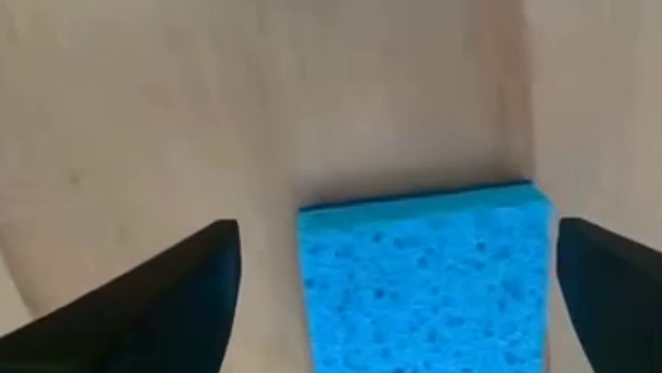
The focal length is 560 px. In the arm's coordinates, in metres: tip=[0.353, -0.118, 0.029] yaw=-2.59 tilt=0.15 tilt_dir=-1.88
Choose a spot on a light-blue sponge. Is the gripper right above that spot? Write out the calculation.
Light-blue sponge: at (427, 264)
Spot straight below the gripper: (382, 200)
Offset right in the picture ≈ 0.012 m
Offset up in the picture ≈ -0.015 m
Picture right, in the arm's axes = (cos(yaw), sin(yaw)) = (cos(-2.59), sin(-2.59)) = (-0.852, -0.524)
Picture up, in the arm's axes = (-sin(yaw), cos(yaw)) = (0.524, -0.852)
Move = offset right × picture right + offset up × picture up = 0.012 × (-0.852, -0.524) + (-0.015) × (0.524, -0.852) = (-0.018, 0.006) m
Goal = tip + move = (0.353, -0.118) + (-0.018, 0.006) = (0.335, -0.112) m
Distance to move = √((-0.018)² + 0.006²) = 0.019 m
Lined up (within 0.02 m)? 0.019 < 0.02, so yes
